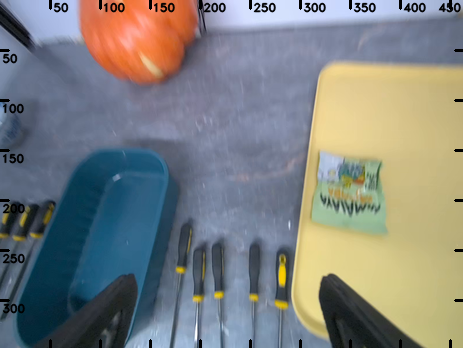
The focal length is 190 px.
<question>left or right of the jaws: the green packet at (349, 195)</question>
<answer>Right.</answer>
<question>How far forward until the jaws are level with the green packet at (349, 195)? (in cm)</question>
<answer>16.5 cm.</answer>
